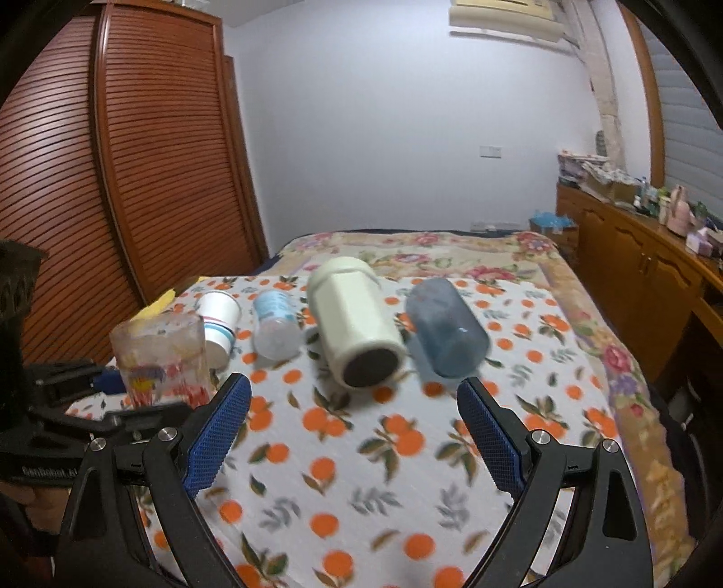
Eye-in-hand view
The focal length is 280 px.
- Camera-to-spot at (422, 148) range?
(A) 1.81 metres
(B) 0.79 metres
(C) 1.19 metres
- (A)
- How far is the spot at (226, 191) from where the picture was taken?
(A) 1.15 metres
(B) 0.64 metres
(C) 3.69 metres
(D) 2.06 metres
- (A)
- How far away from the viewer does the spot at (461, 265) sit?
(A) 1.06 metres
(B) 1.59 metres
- (A)
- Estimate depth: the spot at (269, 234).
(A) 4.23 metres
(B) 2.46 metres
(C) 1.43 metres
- (B)
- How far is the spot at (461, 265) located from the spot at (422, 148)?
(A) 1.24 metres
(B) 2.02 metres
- (A)
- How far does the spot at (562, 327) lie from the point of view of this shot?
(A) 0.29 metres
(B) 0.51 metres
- (A)
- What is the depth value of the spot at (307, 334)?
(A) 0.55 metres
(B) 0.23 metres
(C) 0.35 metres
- (C)
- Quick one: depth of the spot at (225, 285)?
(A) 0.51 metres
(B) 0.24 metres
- (A)
